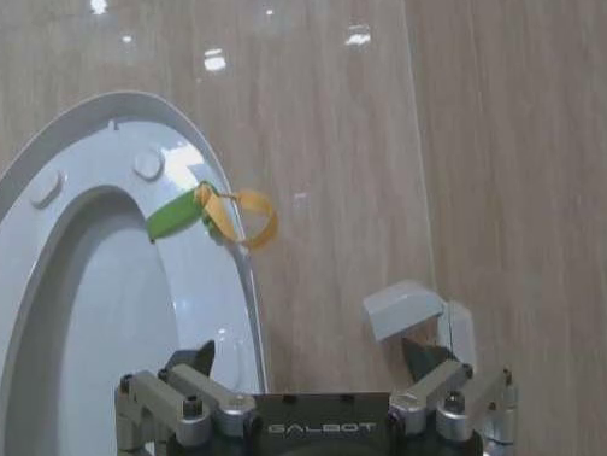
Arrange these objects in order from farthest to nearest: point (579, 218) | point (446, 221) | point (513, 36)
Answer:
point (446, 221) → point (513, 36) → point (579, 218)

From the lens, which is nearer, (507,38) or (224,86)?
(507,38)

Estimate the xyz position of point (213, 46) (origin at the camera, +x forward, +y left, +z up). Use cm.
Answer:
(77.1, 17.8, 27.0)

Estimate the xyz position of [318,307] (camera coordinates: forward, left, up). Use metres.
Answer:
(0.714, -0.027, -0.107)

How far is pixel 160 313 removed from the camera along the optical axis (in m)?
0.442

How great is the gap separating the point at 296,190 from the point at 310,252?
0.092m

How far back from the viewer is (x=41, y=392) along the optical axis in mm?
434

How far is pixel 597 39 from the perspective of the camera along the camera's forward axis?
33.9 centimetres

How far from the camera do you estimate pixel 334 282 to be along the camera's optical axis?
0.717 metres

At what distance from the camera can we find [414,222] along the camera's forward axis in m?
0.722

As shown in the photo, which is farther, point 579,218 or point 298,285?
point 298,285

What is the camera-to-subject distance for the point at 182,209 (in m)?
0.424

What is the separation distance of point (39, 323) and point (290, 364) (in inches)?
15.83

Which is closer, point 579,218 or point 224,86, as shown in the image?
point 579,218

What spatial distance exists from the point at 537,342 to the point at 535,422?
0.073 metres

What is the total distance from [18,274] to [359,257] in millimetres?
514

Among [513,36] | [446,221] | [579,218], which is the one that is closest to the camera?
[579,218]

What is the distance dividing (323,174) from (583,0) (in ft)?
1.459

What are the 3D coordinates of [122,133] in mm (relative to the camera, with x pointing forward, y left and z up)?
(472, 222, 87)

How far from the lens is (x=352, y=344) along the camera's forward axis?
0.708 m

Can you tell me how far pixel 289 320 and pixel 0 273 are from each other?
43.4 centimetres

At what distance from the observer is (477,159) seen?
54.0 centimetres

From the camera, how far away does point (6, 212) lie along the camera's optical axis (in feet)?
1.479
